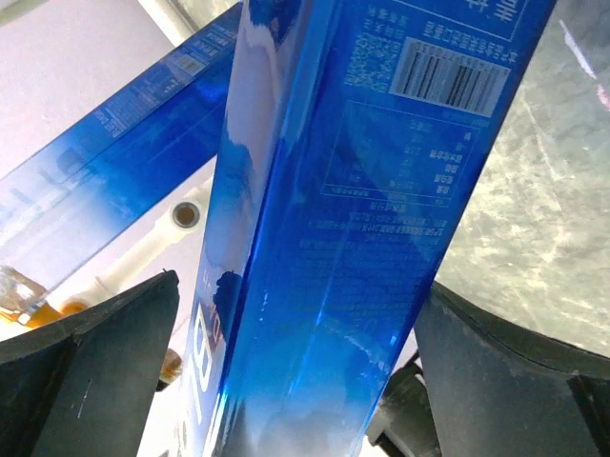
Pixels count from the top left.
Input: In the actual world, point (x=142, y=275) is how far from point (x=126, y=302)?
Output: about 524 millimeters
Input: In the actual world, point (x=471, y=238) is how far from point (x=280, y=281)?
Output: about 245 millimeters
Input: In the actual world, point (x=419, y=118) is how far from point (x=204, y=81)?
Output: about 231 millimeters
